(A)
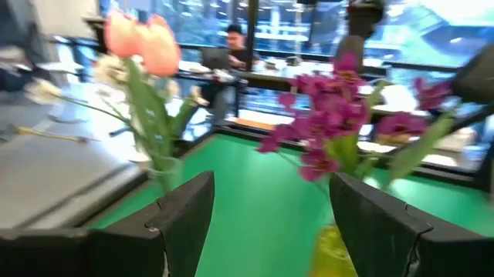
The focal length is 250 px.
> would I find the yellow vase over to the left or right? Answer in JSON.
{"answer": "right"}
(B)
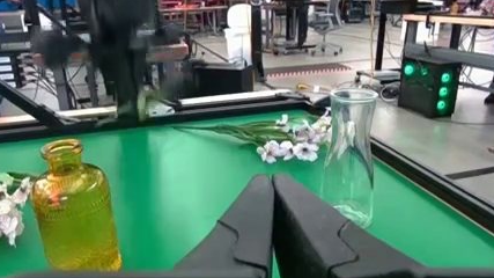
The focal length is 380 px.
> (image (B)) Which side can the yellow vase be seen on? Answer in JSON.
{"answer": "left"}
